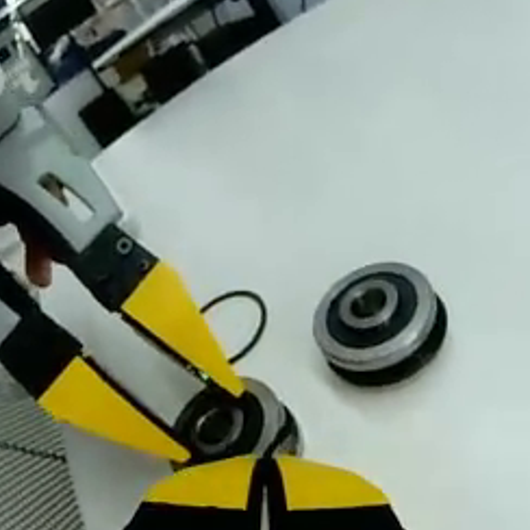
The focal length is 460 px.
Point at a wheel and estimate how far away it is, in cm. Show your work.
Location: (381, 320)
Endpoints: (327, 359), (434, 288)
Span in pixels = sqrt((434 - 327)^2 + (359 - 288)^2) = 128 px
Real span: about 4.1 cm
Depth = focal length * real span / span in pixels = 460 * 4.1 / 128 = 14.7 cm
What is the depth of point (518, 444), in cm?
10.3
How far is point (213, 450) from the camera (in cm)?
12.7
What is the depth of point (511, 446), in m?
0.104
